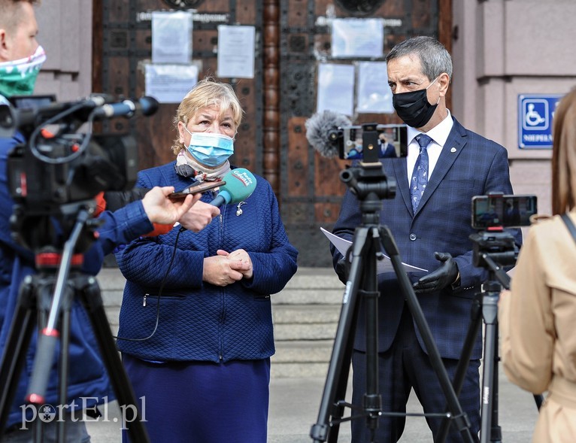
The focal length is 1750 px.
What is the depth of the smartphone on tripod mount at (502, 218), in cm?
568.4
